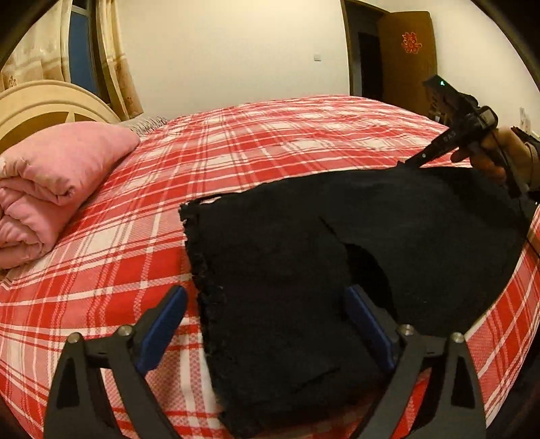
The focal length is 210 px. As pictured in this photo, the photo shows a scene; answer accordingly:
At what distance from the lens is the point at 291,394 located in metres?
0.070

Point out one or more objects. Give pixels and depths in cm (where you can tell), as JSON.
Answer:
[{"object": "cream round headboard", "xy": [51, 98]}, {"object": "plaid bedspread", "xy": [287, 142], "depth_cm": 37.7}, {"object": "folded pink quilt", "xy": [51, 182]}, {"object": "brown door", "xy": [405, 57]}]

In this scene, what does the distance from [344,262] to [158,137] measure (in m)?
0.760

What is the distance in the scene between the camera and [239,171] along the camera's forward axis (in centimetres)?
28.9

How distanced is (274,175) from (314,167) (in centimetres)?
6.0

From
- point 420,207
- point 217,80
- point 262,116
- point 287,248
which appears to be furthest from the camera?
point 217,80

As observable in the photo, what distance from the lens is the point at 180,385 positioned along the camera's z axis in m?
0.089

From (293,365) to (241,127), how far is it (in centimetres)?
56.9

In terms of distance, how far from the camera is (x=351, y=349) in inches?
3.31

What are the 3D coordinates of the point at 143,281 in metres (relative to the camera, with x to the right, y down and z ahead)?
(-0.100, 0.042, 0.146)

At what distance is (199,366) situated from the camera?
9.8 cm

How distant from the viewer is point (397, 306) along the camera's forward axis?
3.67 inches

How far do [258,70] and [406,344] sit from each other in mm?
2348

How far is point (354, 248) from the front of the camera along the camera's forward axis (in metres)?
0.123

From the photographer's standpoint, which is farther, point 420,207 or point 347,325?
point 420,207

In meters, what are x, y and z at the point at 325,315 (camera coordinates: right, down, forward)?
(0.032, 0.045, 0.099)

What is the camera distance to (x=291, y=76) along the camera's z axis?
178.6 cm

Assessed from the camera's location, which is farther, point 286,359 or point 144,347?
point 286,359
